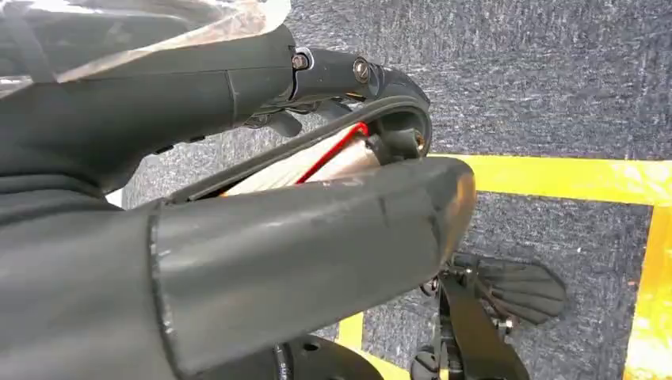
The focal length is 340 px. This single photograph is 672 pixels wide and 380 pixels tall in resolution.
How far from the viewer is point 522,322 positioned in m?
0.552

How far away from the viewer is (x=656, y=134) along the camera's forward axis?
452 mm

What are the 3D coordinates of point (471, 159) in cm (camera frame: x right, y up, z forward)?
(22.8, 5.7, 59.5)

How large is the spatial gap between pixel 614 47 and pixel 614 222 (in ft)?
0.814

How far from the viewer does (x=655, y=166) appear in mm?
454

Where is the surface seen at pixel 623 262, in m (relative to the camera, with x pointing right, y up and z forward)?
(0.400, -0.101, 0.477)

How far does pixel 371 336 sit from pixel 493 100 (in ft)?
1.754

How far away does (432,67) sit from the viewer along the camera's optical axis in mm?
631

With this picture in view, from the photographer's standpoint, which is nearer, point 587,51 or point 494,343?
point 494,343

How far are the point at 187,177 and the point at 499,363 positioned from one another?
1.118 metres

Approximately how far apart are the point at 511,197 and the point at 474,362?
35.5 cm

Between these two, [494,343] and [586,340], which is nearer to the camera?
[494,343]

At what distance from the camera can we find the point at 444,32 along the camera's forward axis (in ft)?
2.023

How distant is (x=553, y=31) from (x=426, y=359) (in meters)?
0.598

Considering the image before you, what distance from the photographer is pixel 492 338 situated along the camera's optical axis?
1.055 feet

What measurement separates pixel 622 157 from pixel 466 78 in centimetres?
26.3

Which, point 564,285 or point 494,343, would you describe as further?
point 564,285

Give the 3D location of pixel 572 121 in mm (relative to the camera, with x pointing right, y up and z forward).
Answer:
(348, 106, 507)

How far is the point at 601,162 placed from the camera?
0.487 metres

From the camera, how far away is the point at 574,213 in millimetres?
509

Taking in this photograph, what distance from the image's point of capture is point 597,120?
489mm
